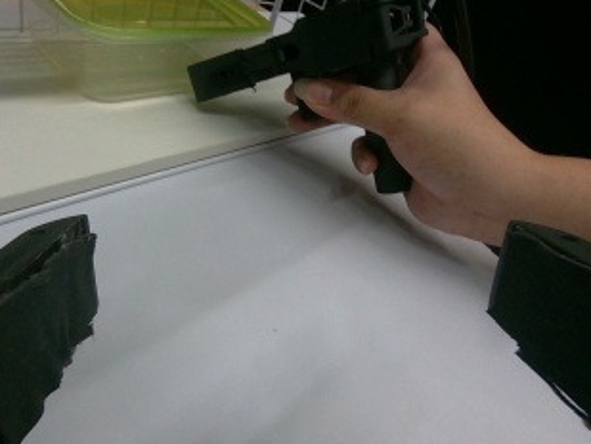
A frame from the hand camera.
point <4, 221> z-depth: 17.2 centimetres
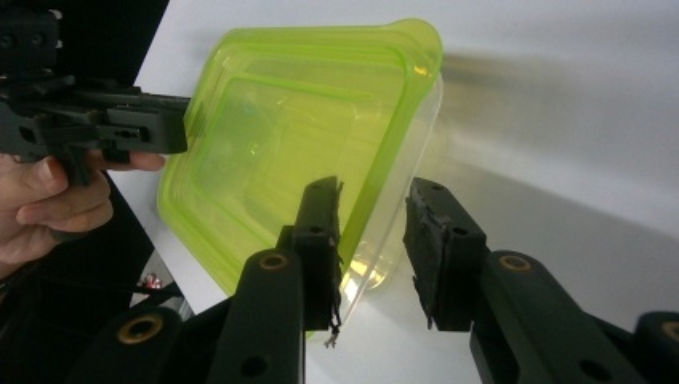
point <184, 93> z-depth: 34.1 centimetres
